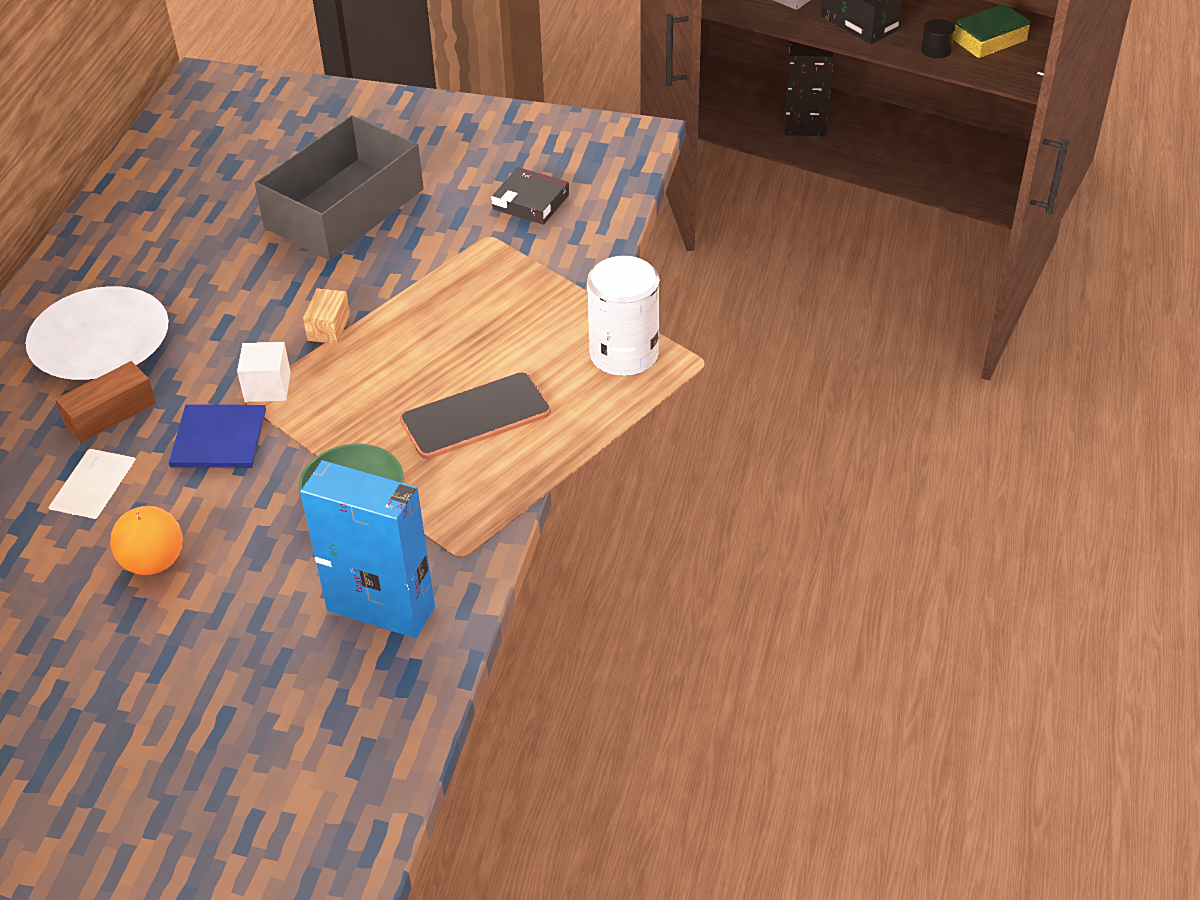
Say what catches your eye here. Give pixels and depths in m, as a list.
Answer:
- tile (218, 436): 1.665 m
- plate (96, 332): 1.790 m

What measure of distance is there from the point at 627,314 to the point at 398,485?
37.1cm

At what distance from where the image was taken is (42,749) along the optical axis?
4.639ft

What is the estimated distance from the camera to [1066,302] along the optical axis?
2768 millimetres

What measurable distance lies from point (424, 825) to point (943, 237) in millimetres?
1854

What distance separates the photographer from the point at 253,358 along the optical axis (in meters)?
1.692

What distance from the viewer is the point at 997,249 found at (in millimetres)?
2871

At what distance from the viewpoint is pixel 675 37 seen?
2698mm

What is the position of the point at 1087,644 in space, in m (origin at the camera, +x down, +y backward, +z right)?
(0.271, -2.263, 0.680)

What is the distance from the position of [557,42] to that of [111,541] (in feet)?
6.892

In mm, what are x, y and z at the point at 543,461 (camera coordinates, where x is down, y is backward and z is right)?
(12, -1641, -57)

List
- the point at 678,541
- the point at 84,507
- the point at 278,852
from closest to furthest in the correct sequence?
the point at 278,852
the point at 84,507
the point at 678,541

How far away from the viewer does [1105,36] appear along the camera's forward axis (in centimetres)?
267.4

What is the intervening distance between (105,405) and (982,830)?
1194 millimetres

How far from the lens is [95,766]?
140.1 cm

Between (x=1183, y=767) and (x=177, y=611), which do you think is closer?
(x=177, y=611)

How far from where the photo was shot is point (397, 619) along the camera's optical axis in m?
1.479

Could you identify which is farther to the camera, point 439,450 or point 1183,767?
point 1183,767
